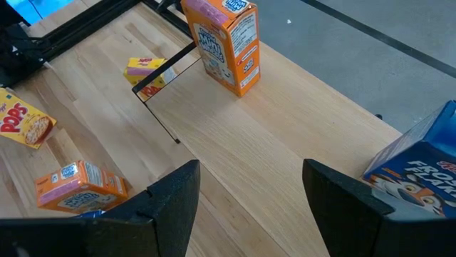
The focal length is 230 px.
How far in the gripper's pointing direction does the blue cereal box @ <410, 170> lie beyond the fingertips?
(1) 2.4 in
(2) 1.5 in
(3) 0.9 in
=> 1
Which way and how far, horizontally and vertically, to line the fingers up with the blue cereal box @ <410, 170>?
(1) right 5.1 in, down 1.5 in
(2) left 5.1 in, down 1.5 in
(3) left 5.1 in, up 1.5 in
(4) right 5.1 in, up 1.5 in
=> 1
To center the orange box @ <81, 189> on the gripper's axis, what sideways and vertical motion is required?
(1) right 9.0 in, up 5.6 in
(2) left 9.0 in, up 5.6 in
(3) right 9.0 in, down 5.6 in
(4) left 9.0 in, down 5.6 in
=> 4
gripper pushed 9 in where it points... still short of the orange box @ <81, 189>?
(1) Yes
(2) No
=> 2
